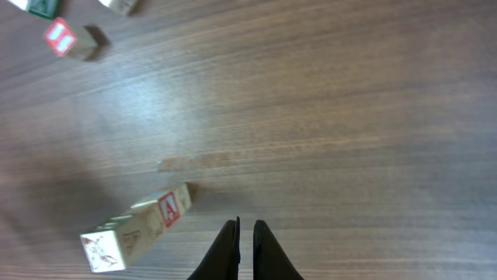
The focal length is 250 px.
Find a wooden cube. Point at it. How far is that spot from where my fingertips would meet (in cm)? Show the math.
Where the fingertips would meet: at (245, 232), depth ≈ 9.5 cm
Wooden cube: at (70, 39), depth ≈ 26.5 cm
Forward = object depth - fingertip depth = 26.5 - 9.5 = 17.0 cm
Right of the fingertips ≈ -18.7 cm
Down from the fingertips ≈ -14.1 cm
Distance = √(forward² + right² + down²) = √(17.0² + (-18.7)² + (-14.1)²) = 28.9 cm
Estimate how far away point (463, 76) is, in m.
0.221
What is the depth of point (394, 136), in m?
0.239
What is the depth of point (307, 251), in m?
0.272
